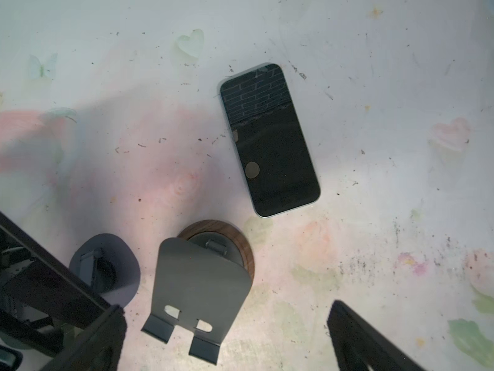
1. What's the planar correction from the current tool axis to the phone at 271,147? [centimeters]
5.4 centimeters right; 2.8 centimeters up
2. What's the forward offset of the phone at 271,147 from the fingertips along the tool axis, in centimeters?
15.8 centimeters
